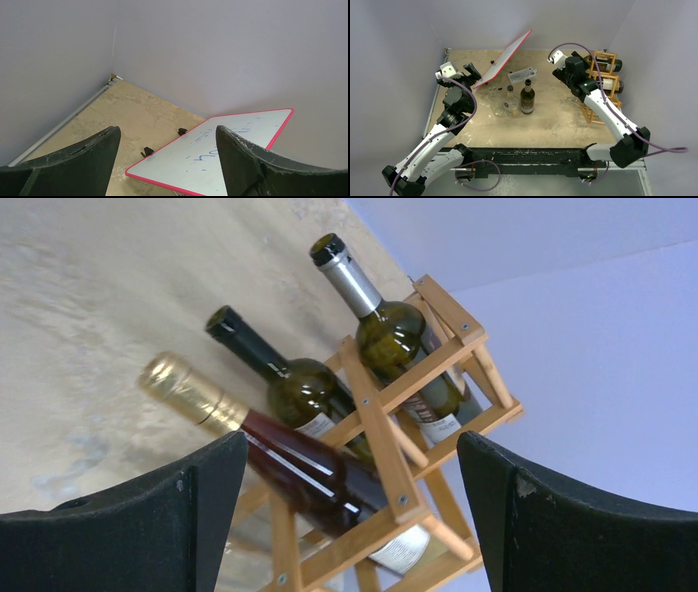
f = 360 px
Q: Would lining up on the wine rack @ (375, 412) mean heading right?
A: yes
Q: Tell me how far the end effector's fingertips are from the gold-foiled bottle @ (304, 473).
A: 4.9 in.
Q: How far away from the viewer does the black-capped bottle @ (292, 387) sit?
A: 13.0 in from the camera.
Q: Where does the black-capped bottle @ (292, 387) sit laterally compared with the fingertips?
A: 2.2 in left, more or less.
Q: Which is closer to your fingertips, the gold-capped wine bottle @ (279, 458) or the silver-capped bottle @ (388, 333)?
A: The gold-capped wine bottle is nearer.
